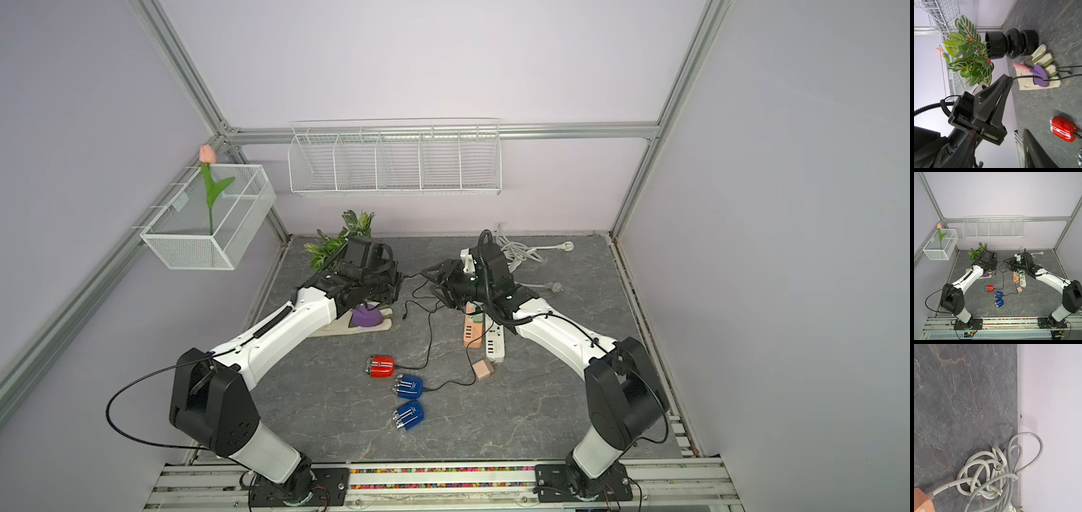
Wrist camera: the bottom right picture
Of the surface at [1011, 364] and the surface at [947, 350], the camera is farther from the surface at [1011, 364].
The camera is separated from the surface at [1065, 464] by 59 cm.
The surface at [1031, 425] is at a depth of 58 cm.
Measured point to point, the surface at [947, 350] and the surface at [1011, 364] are 16 cm apart.
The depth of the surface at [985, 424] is 43 cm.
